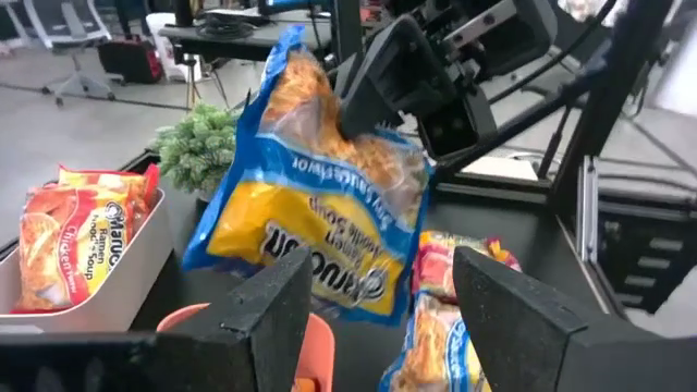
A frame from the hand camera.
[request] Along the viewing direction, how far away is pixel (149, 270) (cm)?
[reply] 40.3 cm
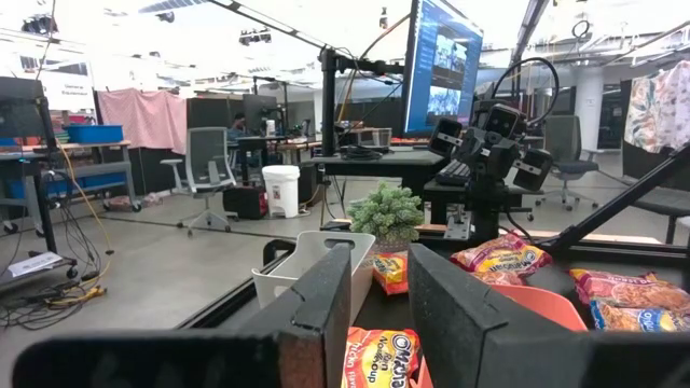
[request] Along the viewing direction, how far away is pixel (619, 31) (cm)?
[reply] 420.8 cm
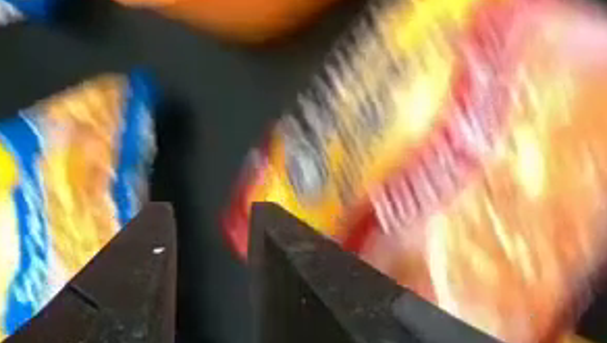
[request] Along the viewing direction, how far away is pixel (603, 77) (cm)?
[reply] 20.3 cm
